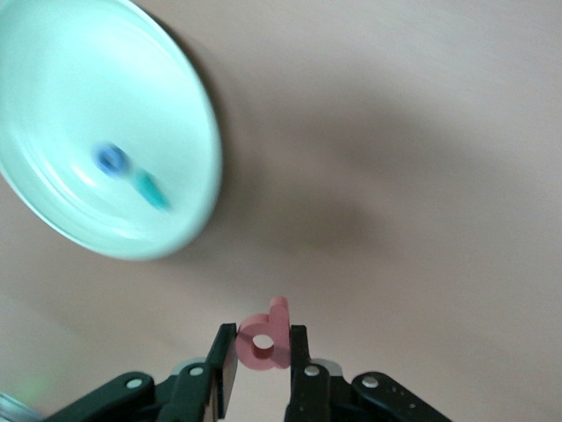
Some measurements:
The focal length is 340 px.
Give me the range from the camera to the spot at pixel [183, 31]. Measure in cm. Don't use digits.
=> twenty-three centimetres
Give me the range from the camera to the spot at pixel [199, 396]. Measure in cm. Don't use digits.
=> ten centimetres
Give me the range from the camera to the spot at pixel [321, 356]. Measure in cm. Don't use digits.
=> thirty-one centimetres
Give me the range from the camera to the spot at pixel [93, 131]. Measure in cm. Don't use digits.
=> twenty-seven centimetres
